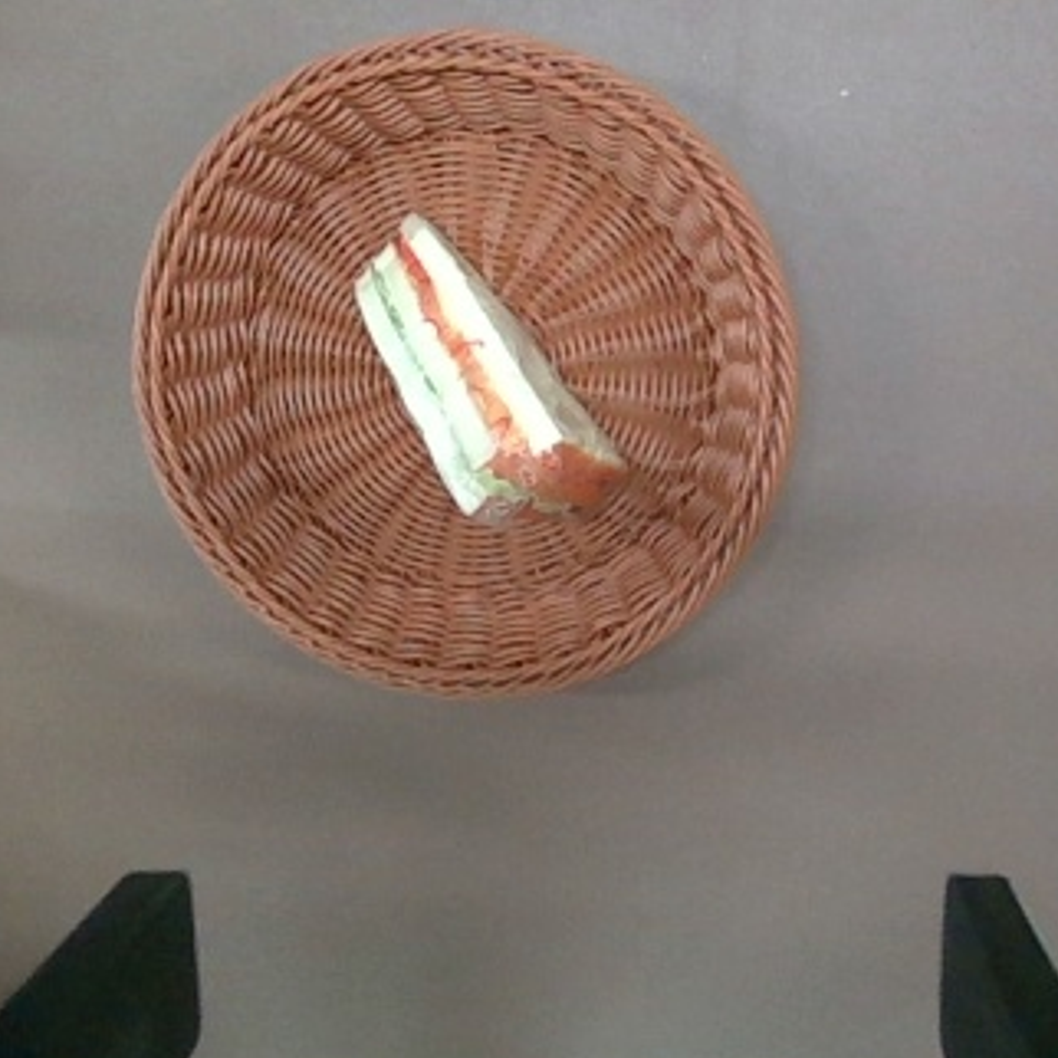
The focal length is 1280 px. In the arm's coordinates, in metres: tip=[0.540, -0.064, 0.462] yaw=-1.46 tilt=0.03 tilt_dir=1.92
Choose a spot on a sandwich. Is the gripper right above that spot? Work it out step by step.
Sandwich: pixel (481, 372)
Where the gripper would land: (668, 435)
Error right in the image ~ -0.072 m
Error up in the image ~ 0.038 m
Image right, in the arm's axes = (cos(yaw), sin(yaw)) = (cos(-1.46), sin(-1.46)) = (0.111, -0.994)
Image up, in the arm's axes = (-sin(yaw), cos(yaw)) = (0.994, 0.111)
Move = error right * image right + error up * image up = -0.072 * (0.111, -0.994) + 0.038 * (0.994, 0.111) = (0.030, 0.076) m
Goal = tip + move = (0.540, -0.064) + (0.030, 0.076) = (0.570, 0.012) m
Distance to move = sqrt(0.030**2 + 0.076**2) = 0.082 m
Lined up (within 0.02 m)? 0.082 >= 0.02, so no
